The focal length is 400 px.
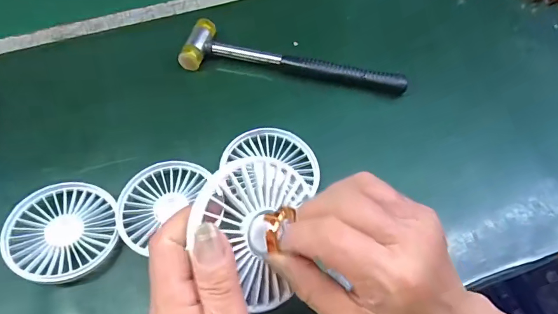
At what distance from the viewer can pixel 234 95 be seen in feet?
1.455

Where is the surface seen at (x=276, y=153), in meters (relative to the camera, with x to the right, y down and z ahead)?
(-0.002, -0.003, 0.386)

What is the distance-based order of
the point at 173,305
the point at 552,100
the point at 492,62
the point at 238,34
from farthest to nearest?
1. the point at 238,34
2. the point at 492,62
3. the point at 552,100
4. the point at 173,305

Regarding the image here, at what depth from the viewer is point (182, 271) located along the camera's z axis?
202mm

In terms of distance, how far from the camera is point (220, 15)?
0.511m

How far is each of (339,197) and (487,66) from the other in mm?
358

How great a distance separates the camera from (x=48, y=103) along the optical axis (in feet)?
1.426

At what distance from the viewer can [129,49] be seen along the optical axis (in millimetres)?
461

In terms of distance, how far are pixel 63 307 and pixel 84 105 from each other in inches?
8.38

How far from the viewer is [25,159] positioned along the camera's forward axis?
40.1cm

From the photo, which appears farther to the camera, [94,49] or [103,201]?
[94,49]

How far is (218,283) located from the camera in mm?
197

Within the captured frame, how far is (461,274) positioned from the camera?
1.071ft

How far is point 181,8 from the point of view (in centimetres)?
50.3

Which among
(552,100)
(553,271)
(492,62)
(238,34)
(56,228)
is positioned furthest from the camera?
(553,271)

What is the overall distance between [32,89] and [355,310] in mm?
418

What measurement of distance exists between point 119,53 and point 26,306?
0.902 ft

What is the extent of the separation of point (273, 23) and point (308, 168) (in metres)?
0.242

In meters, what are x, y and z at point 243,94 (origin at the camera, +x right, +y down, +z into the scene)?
(-0.040, -0.069, 0.444)

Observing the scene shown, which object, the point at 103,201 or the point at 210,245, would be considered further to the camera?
the point at 103,201

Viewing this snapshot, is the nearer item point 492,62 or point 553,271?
point 492,62

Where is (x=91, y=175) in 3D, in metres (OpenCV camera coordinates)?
(-0.181, 0.017, 0.388)

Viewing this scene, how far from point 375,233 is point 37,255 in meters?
0.276
